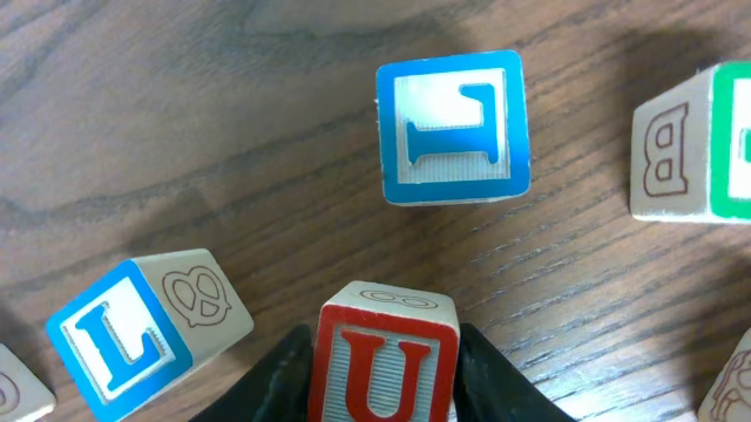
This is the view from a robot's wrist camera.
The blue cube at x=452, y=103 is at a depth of 79mm.
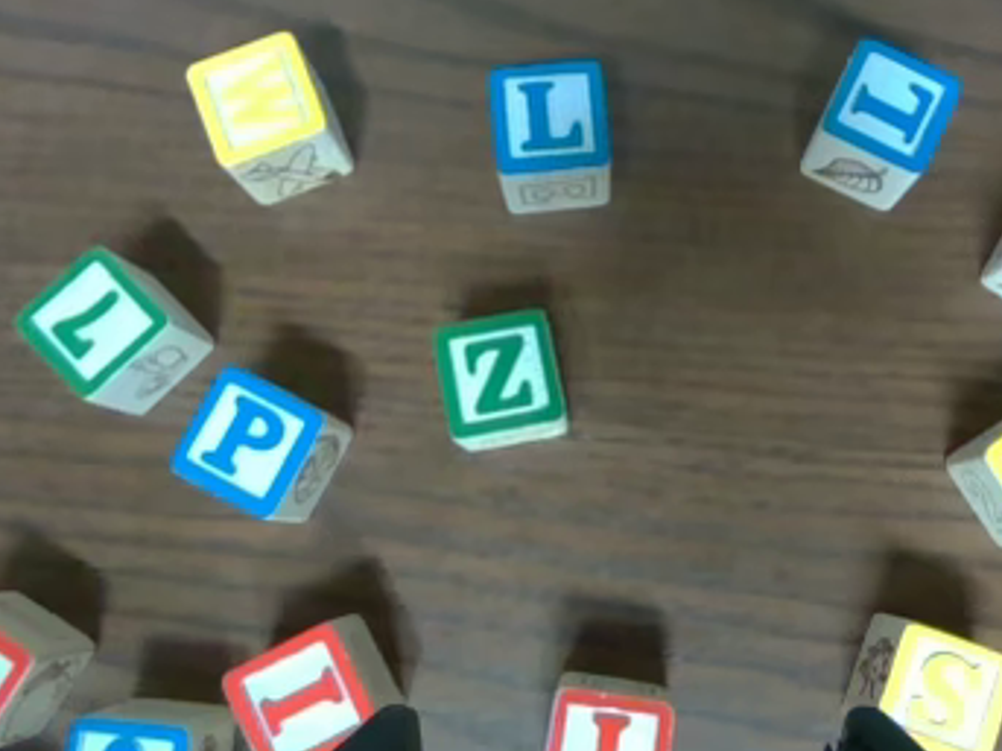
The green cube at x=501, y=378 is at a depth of 242mm.
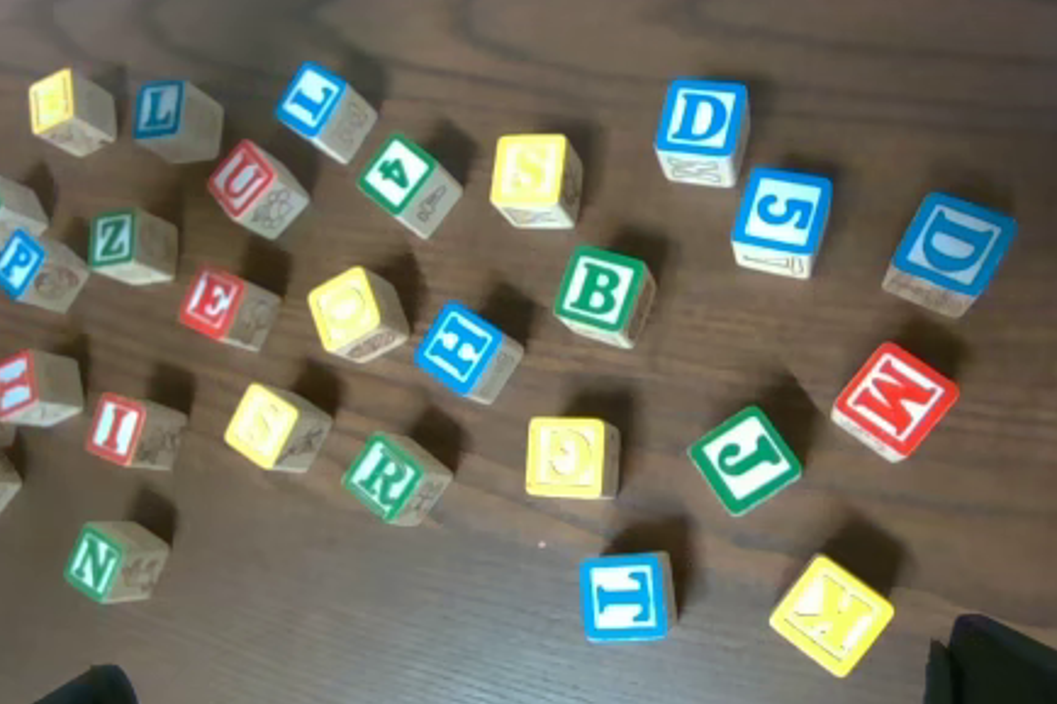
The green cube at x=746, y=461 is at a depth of 282mm.
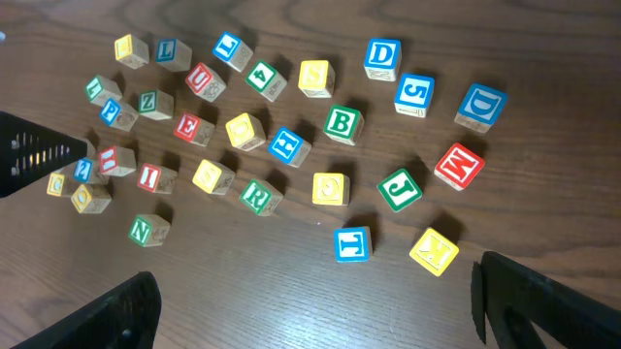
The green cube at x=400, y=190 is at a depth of 282mm.
